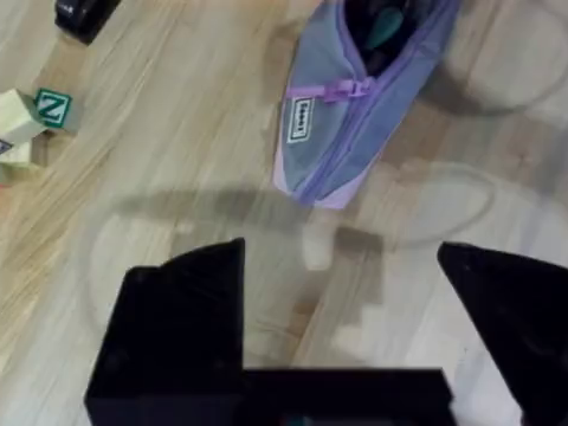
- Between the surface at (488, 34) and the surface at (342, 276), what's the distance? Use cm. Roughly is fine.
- Approximately 27 cm.
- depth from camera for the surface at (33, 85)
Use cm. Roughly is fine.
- Approximately 38 cm.
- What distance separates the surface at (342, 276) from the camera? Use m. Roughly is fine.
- Approximately 0.40 m.
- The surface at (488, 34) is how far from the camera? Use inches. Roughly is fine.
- Approximately 17 in.
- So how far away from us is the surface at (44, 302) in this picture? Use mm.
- Approximately 363 mm.
